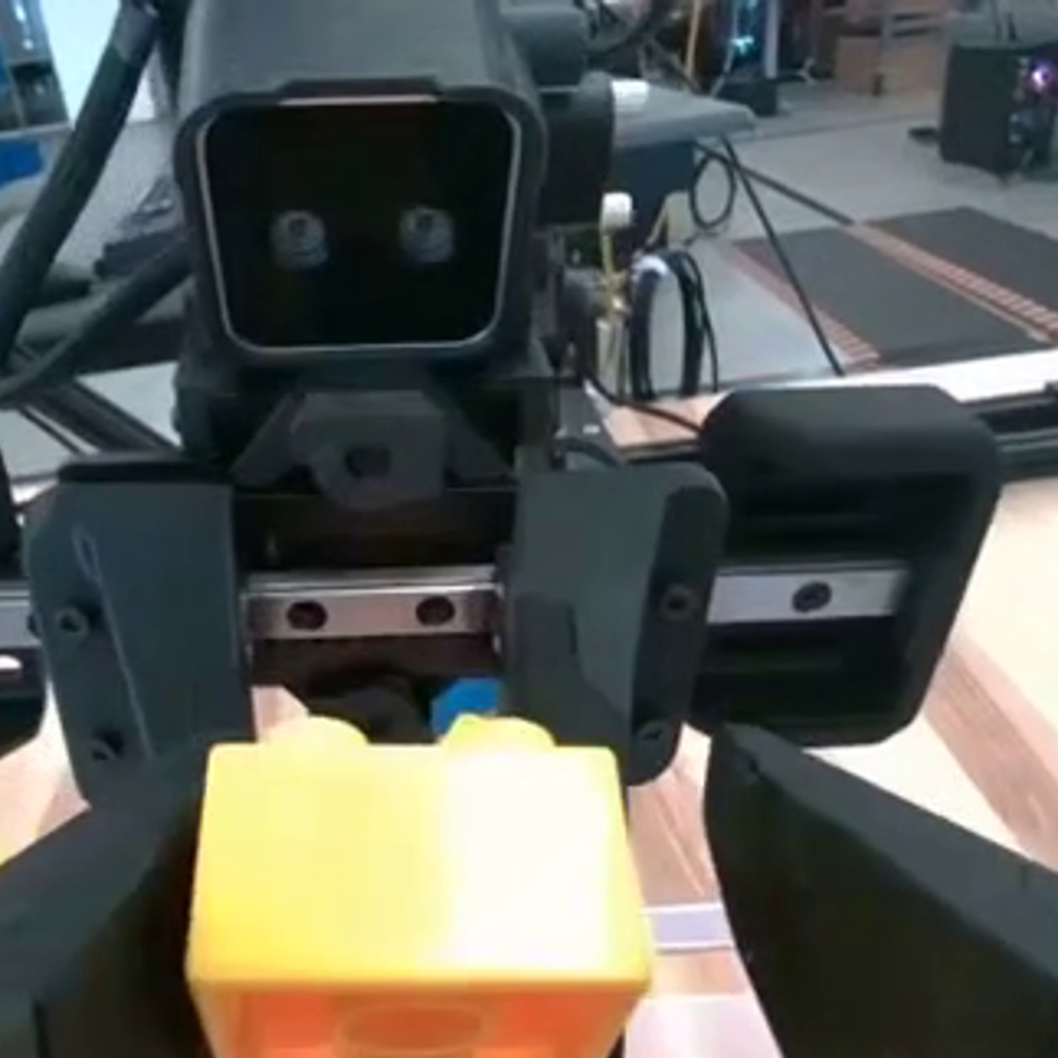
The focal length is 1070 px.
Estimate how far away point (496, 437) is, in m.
0.167
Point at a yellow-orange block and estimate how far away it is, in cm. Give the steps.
Location: (417, 922)
Edge pixels: (191, 948), (650, 948)
Size in the image = 650 - 191 = 459 px
Real size ≈ 3.2 cm
Depth = focal length × real size / size in the image = 1070 × 3.2 / 459 = 7.5 cm
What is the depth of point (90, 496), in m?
0.143
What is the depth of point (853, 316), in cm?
345.3
